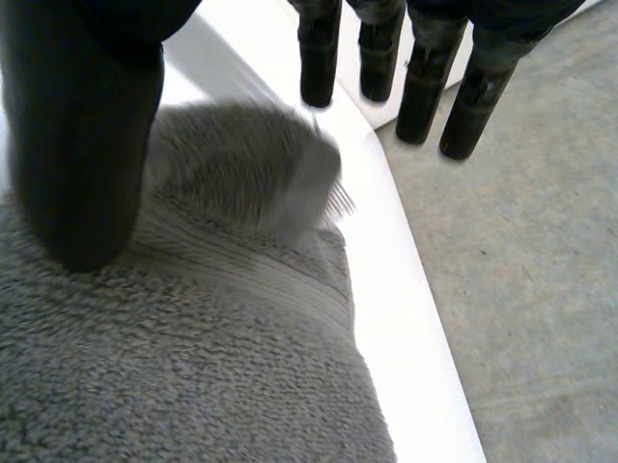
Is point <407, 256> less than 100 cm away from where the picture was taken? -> yes
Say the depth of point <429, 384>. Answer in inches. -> That's 16 in.
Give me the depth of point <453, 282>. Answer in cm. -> Somewhere near 62 cm.
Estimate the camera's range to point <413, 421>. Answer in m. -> The depth is 0.34 m.
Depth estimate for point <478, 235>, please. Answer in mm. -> Its depth is about 627 mm.
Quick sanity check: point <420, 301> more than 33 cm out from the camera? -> yes
